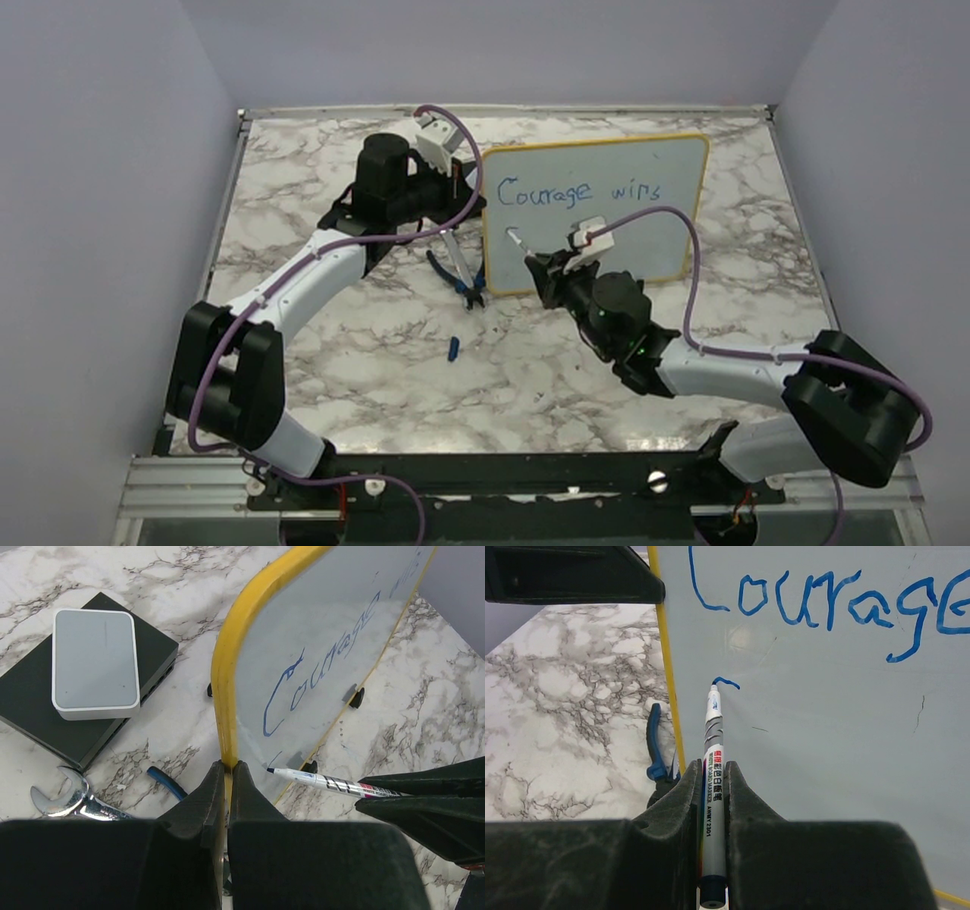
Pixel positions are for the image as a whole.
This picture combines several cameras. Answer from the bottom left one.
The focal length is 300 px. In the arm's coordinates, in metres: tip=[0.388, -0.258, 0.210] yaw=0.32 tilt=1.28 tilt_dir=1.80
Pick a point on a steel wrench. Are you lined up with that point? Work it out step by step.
Steel wrench: at (64, 800)
Spot straight below the gripper: (231, 769)
Gap right in the image ≈ -0.117 m
Gap up in the image ≈ 0.007 m (measured parallel to the ground, though from here the point appears below the landing spot)
Image right, in the arm's axes = (cos(yaw), sin(yaw)) = (cos(0.32), sin(0.32)) = (0.949, 0.315)
Image up, in the arm's axes = (-sin(yaw), cos(yaw)) = (-0.315, 0.949)
Move = gap right · image right + gap up · image up = -0.117 · (0.949, 0.315) + 0.007 · (-0.315, 0.949) = (-0.113, -0.030) m
New position = tip + move = (0.388, -0.258) + (-0.113, -0.030) = (0.275, -0.288) m
Distance to move = √((-0.113)² + (-0.030)²) = 0.117 m
Lined up (within 0.02 m)? 0.117 ≥ 0.02, so no
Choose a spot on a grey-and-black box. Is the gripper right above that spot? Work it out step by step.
Grey-and-black box: at (95, 671)
Spot straight below the gripper: (231, 769)
Gap right in the image ≈ -0.099 m
Gap up in the image ≈ 0.111 m
Image right, in the arm's axes = (cos(yaw), sin(yaw)) = (cos(0.32), sin(0.32)) = (0.949, 0.315)
Image up, in the arm's axes = (-sin(yaw), cos(yaw)) = (-0.315, 0.949)
Move = gap right · image right + gap up · image up = -0.099 · (0.949, 0.315) + 0.111 · (-0.315, 0.949) = (-0.129, 0.074) m
New position = tip + move = (0.388, -0.258) + (-0.129, 0.074) = (0.259, -0.184) m
Distance to move = √((-0.129)² + 0.074²) = 0.149 m
Lined up (within 0.02 m)? 0.149 ≥ 0.02, so no
